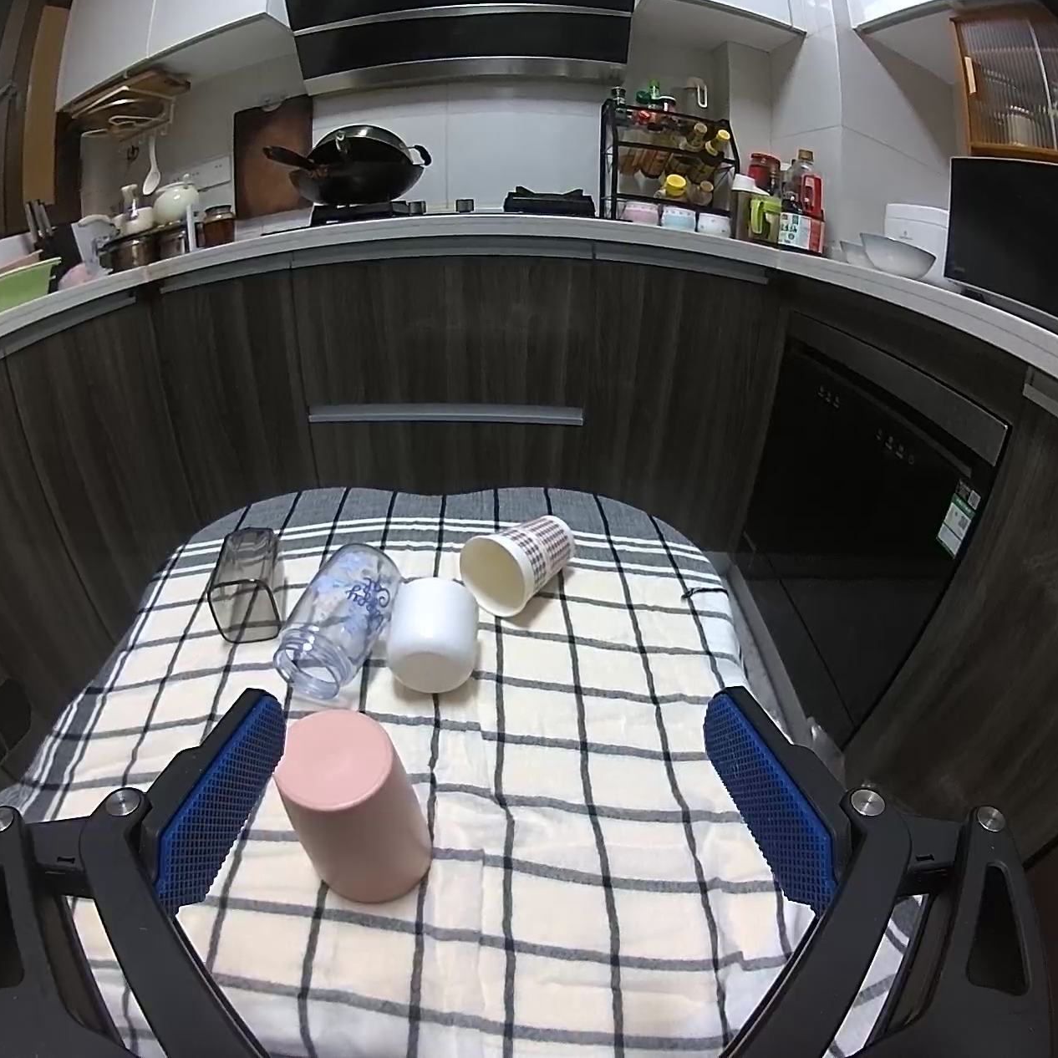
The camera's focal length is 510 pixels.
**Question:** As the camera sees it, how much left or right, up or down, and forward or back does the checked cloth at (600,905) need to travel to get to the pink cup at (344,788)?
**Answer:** left by 124 millimeters / up by 101 millimeters / back by 41 millimeters

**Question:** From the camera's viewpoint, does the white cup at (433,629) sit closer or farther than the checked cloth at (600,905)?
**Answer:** farther

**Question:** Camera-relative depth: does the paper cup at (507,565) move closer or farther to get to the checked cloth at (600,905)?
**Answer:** closer

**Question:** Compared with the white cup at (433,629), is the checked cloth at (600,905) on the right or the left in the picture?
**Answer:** right

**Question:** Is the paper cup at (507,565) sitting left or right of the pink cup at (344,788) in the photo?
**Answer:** right

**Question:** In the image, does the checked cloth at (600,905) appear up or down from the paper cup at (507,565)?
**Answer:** down

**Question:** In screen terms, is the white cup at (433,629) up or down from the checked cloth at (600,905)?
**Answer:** up

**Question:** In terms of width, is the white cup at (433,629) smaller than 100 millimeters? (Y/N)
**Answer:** Y

